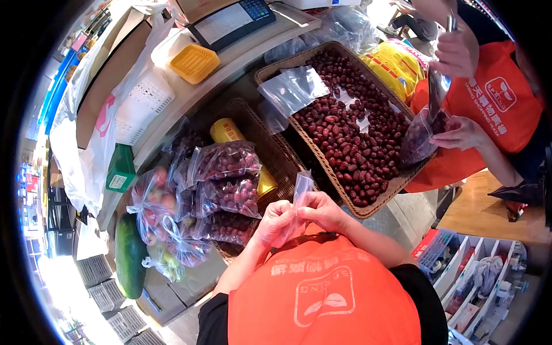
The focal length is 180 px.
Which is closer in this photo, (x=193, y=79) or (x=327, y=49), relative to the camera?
(x=193, y=79)

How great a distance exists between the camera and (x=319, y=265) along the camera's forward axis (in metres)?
0.264

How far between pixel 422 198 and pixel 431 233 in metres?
0.320

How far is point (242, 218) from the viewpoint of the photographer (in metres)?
0.524

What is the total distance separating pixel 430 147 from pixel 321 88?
1.252ft

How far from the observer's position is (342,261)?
252mm

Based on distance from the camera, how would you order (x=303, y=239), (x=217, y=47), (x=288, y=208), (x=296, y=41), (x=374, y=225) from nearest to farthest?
(x=288, y=208) → (x=303, y=239) → (x=217, y=47) → (x=296, y=41) → (x=374, y=225)

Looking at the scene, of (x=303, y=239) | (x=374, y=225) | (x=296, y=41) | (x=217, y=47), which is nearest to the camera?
(x=303, y=239)

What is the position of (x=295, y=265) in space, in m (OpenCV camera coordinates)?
(0.013, 0.130, 0.264)

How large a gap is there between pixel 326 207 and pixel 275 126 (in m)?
0.352

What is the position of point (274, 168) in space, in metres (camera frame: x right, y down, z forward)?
(-0.047, -0.060, 0.627)

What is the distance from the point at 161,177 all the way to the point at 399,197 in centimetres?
151.7

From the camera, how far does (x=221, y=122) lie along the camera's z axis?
0.542 m

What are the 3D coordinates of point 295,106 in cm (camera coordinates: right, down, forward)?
(2.3, -24.0, 49.8)

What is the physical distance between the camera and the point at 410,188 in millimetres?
651

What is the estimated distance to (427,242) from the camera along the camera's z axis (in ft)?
3.440

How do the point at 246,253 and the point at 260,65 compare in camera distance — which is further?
the point at 260,65

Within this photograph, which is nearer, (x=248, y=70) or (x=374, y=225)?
(x=248, y=70)

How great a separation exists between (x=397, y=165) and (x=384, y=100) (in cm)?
24.3

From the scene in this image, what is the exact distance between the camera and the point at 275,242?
1.094ft

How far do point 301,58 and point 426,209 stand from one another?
58.72 inches

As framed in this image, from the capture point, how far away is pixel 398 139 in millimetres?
494

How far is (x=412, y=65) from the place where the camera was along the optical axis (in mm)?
540
